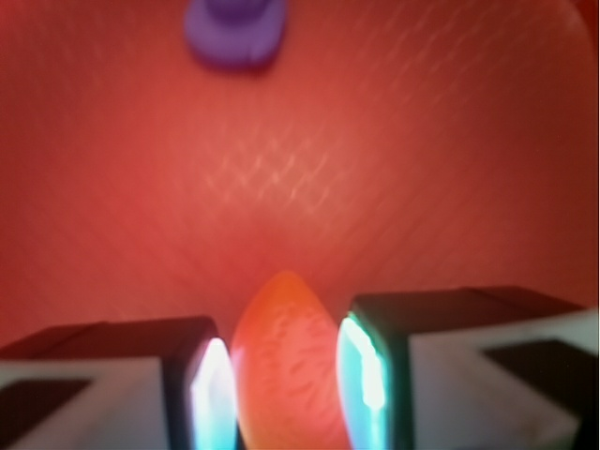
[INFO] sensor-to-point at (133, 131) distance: 4.2 inches
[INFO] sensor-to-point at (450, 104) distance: 4.5 inches
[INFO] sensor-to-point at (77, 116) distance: 4.2 inches
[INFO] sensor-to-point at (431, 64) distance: 4.4 inches
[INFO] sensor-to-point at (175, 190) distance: 4.3 inches
